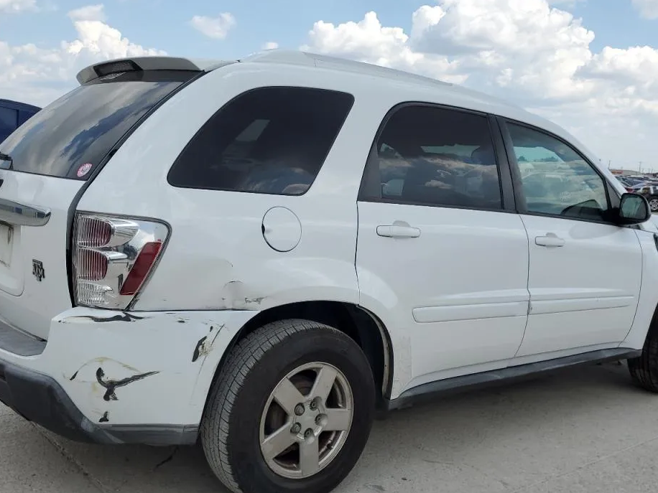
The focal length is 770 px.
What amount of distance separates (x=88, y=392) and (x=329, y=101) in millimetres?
1495

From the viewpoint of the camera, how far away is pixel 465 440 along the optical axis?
13.0ft

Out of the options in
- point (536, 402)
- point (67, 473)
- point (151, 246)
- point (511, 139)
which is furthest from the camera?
point (536, 402)

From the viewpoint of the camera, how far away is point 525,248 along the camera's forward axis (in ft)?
12.5

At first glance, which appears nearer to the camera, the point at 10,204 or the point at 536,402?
the point at 10,204

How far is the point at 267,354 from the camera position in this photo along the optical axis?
2.82m

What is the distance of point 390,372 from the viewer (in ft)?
10.9

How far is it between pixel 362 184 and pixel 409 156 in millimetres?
356

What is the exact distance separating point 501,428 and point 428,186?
60.1 inches

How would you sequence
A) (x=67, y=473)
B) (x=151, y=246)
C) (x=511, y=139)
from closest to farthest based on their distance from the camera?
(x=151, y=246)
(x=67, y=473)
(x=511, y=139)

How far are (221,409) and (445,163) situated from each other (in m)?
1.57

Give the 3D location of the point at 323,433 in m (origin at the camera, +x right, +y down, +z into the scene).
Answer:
(-0.02, 0.77, 3.16)

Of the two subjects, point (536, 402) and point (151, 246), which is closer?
point (151, 246)

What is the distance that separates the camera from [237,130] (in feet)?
9.67

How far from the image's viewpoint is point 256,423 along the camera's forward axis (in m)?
2.84

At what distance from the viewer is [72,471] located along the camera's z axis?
330 centimetres

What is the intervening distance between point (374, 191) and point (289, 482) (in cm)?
123

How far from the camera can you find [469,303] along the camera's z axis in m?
3.55

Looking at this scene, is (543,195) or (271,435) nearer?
(271,435)

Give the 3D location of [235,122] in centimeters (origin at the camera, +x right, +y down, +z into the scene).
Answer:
(-35, -47, 295)

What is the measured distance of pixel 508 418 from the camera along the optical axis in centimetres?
437

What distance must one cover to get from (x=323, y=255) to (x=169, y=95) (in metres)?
0.83

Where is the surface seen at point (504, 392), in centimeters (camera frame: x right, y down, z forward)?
(112, 93, 490)
